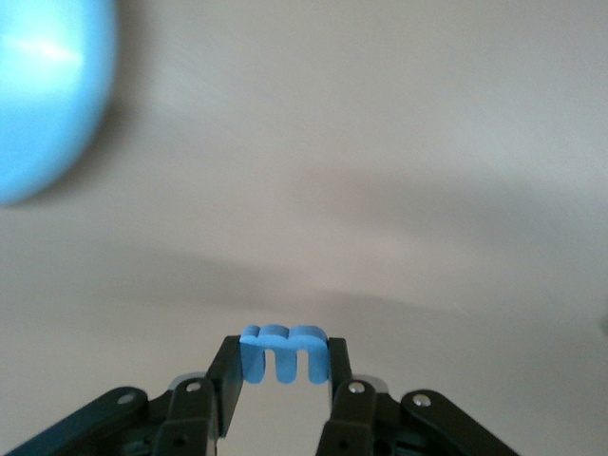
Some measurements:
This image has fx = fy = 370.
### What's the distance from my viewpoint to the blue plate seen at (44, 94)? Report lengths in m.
I'd estimate 0.199m.

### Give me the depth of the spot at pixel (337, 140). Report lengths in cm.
The depth is 20.5cm.

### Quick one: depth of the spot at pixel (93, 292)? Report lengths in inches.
I'd say 9.2in.

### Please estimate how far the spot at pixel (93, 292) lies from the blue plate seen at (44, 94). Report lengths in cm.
About 11.9cm.

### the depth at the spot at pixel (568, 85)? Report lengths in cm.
Close to 19.2cm.

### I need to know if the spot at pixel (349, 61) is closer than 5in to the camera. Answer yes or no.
No.

